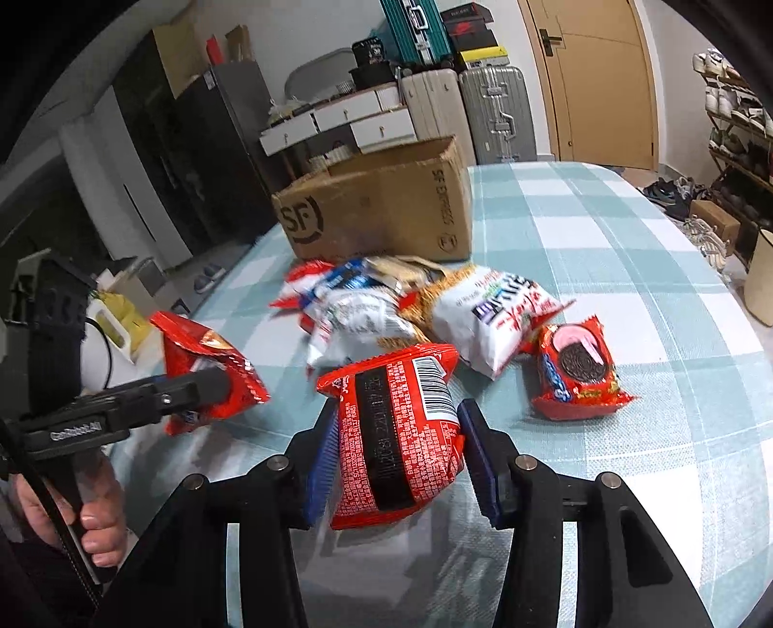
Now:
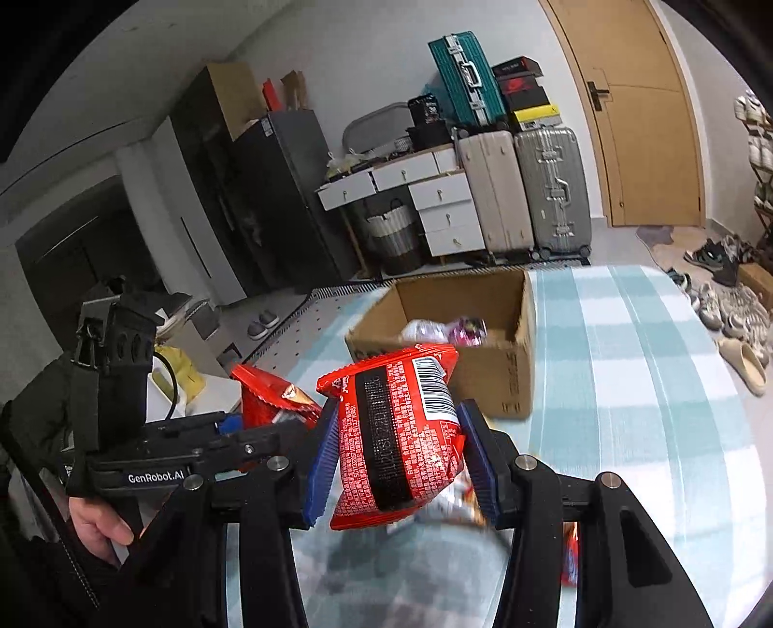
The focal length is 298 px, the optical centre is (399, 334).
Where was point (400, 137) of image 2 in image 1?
[344, 81]
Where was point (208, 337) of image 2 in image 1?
[156, 294]
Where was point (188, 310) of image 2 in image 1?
[134, 269]
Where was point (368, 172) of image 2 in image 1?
[310, 114]
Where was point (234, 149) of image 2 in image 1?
[175, 107]
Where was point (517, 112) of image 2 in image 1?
[463, 53]
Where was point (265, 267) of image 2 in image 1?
[209, 222]
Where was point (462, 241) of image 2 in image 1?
hidden
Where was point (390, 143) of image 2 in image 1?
[332, 87]
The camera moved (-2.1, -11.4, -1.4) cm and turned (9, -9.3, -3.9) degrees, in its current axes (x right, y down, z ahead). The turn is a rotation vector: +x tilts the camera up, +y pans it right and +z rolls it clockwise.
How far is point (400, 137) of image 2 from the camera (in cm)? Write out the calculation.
In image 1: (344, 81)
Lens distortion: too large to triangulate
Depth ≈ 171.5 cm
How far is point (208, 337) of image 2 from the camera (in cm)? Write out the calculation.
In image 1: (156, 294)
Lens distortion: too large to triangulate
Depth ≈ 156.4 cm
